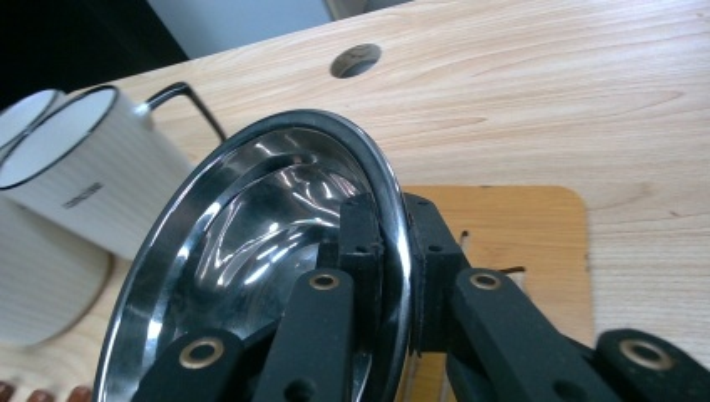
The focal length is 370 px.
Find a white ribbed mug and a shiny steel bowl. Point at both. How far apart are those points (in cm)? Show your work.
White ribbed mug: pixel (94, 171), depth ≈ 20.5 cm
Shiny steel bowl: pixel (250, 215), depth ≈ 17.6 cm
Difference across the image ≈ 10.0 cm
Depth difference = 20.5 − 17.6 = 2.9 cm
Total distance = √(difference across the image² + depth difference²) = √(10.0² + 2.9²) = 10.4 cm
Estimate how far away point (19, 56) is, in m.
1.23
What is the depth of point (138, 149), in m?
0.22
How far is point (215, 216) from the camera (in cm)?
17.8
